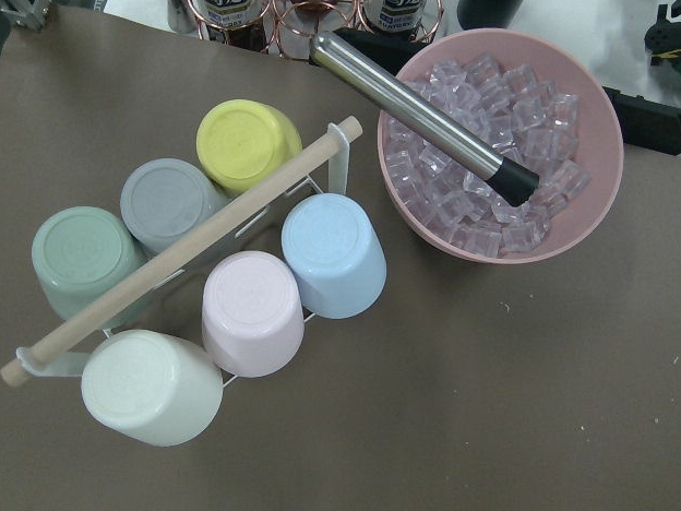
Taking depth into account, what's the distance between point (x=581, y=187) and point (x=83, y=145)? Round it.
45 cm

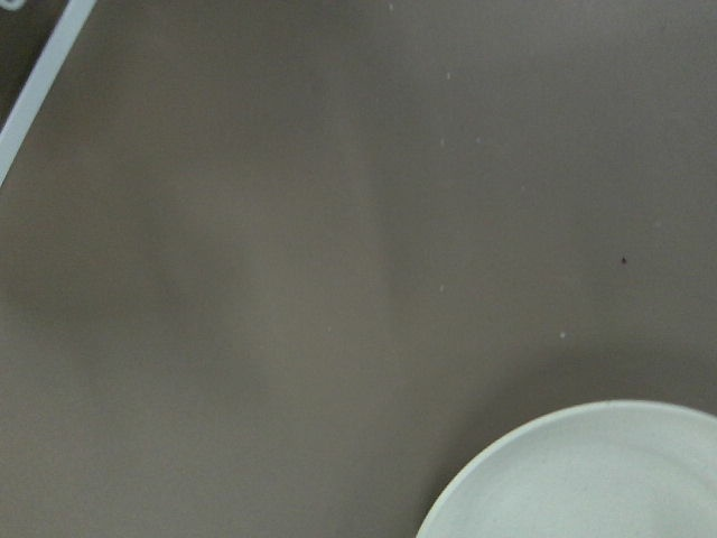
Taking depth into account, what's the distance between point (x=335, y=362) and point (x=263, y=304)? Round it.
4 cm

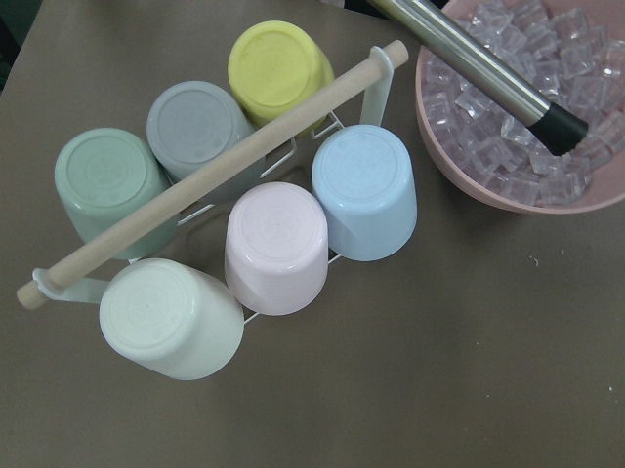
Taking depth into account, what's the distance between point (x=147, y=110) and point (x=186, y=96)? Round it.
19 cm

